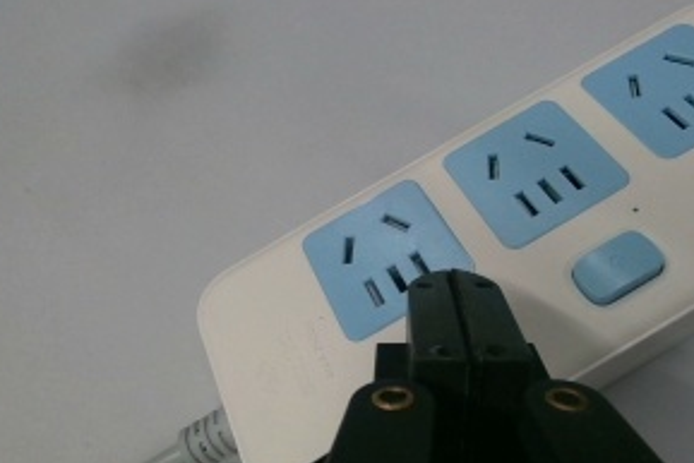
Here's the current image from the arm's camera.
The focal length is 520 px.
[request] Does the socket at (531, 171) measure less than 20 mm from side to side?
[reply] No.
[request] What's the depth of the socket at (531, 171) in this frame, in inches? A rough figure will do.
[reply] 5 in.
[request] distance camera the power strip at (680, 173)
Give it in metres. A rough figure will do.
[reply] 0.12 m.
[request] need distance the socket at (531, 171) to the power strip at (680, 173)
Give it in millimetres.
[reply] 33 mm.
